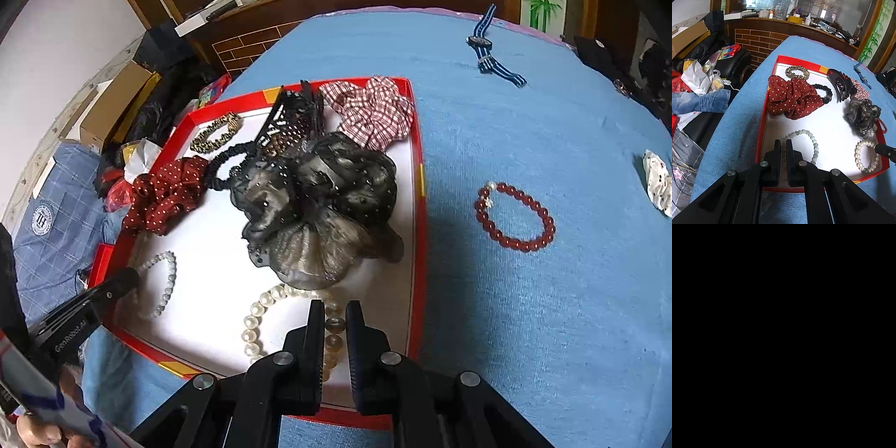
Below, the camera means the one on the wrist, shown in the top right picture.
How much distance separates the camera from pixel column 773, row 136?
14.1 cm
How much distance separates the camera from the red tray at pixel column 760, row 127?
12.2 cm
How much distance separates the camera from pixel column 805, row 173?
6.9 cm
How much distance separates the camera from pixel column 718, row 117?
57.7 cm
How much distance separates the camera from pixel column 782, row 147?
13.5 cm
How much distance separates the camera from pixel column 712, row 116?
53.4 cm
